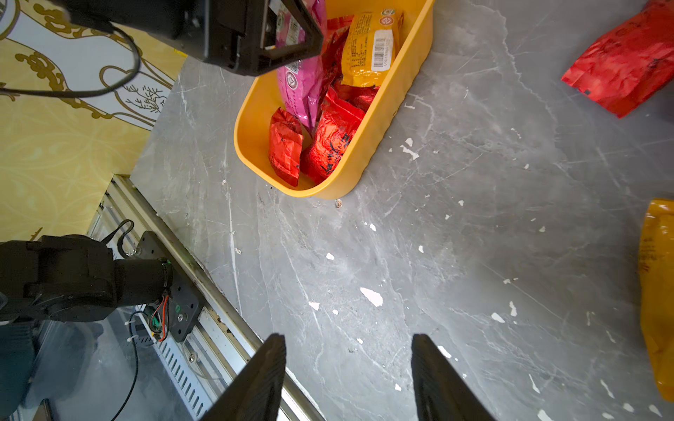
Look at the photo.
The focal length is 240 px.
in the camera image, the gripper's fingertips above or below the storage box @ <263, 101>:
below
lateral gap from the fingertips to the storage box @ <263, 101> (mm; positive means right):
-102
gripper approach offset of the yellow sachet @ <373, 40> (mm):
218
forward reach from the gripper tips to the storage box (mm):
253
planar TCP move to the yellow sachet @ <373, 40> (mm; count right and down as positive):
27, -126
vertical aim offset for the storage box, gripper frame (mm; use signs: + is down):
-72
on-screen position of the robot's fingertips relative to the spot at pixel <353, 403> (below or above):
above
